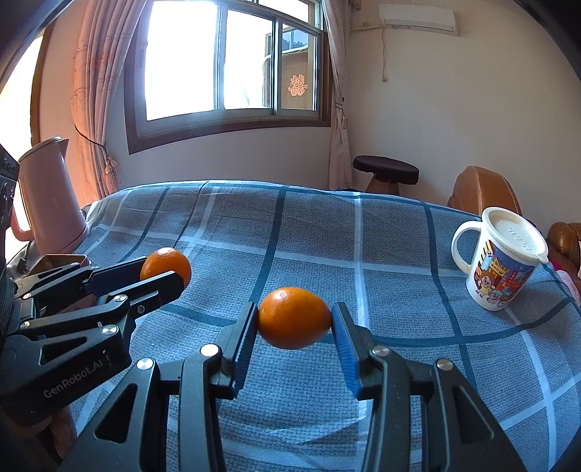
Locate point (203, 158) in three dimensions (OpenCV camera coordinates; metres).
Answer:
(-0.539, -0.551, 1.181)

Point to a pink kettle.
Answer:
(47, 195)

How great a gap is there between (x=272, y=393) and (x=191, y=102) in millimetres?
1483

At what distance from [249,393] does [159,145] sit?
1243mm

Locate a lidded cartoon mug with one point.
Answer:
(503, 258)

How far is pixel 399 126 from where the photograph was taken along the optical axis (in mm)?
1807

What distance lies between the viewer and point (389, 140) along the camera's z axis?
6.376 ft

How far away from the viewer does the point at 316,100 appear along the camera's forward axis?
71.00 inches

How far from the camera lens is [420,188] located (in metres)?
1.96

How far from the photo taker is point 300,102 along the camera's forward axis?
175.8cm

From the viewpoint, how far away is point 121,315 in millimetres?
79

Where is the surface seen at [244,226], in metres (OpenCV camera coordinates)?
(-0.065, -0.032, 0.290)

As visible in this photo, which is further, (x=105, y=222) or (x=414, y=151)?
(x=414, y=151)

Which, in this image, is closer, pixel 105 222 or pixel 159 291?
pixel 159 291

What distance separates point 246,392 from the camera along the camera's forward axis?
0.13 metres

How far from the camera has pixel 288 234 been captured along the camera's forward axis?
0.28 m

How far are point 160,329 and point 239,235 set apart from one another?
6.08 inches

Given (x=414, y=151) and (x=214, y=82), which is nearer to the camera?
(x=214, y=82)

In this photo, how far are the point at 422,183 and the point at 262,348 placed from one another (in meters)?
2.33
